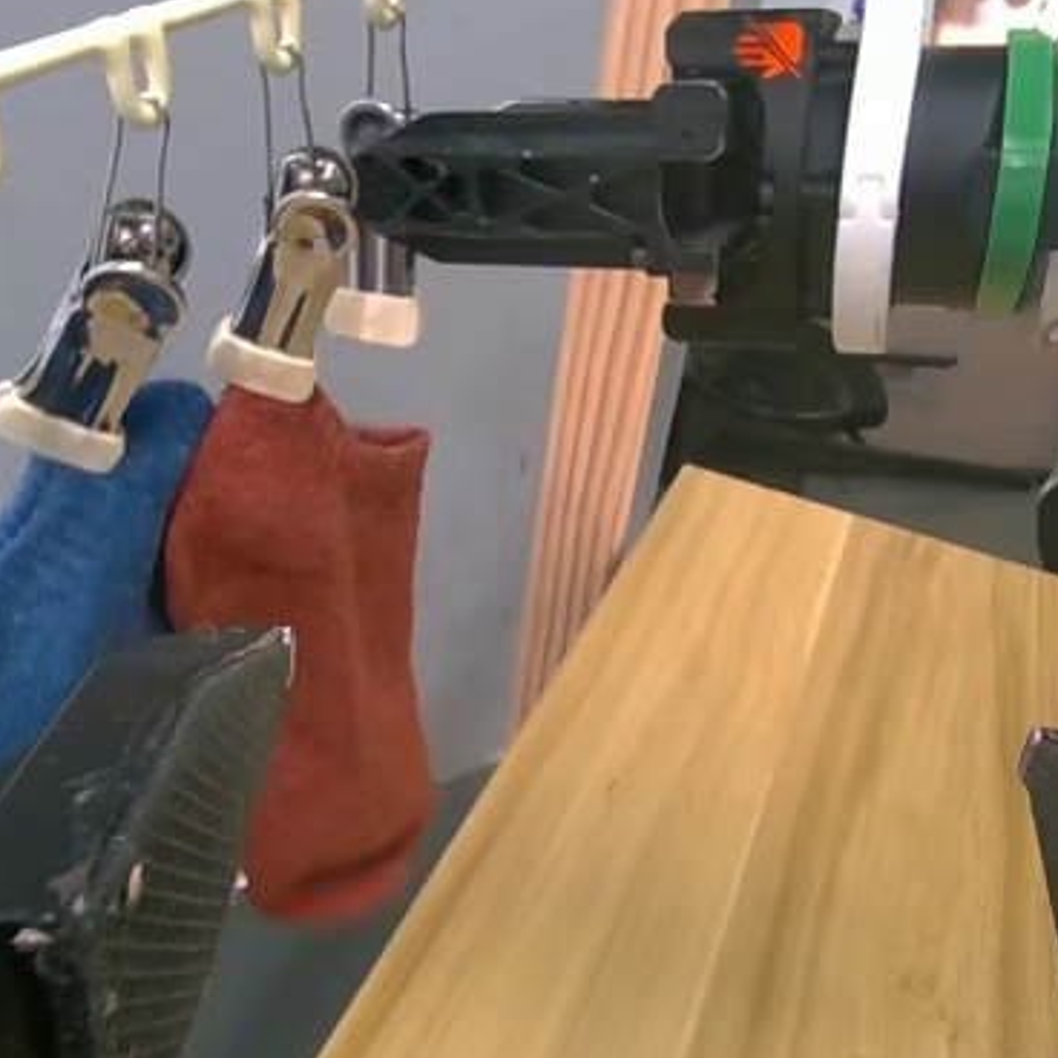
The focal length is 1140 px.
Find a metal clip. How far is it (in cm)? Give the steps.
Position in the image: (260, 352)
Edge pixels: (256, 389), (324, 154)
Size in the image = sqrt((324 - 256)^2 + (389 - 154)^2) = 245 px
True size ≈ 4.0 cm
Distance from the camera = focal length * true size / size in the image = 1140 * 4.0 / 245 = 18.6 cm
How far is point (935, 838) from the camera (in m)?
0.415
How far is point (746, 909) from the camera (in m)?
0.375
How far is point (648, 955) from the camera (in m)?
0.355
